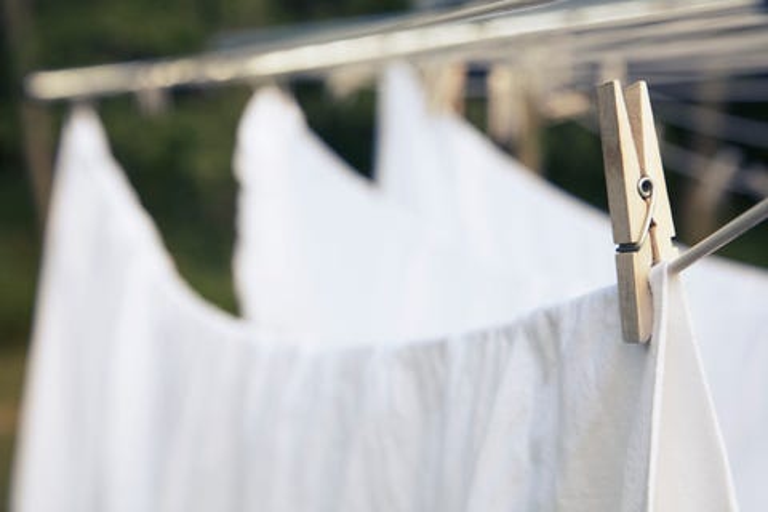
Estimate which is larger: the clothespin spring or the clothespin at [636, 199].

the clothespin

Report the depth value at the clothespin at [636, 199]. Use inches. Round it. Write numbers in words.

twenty-three inches

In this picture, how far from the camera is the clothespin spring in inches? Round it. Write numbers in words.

twenty-three inches

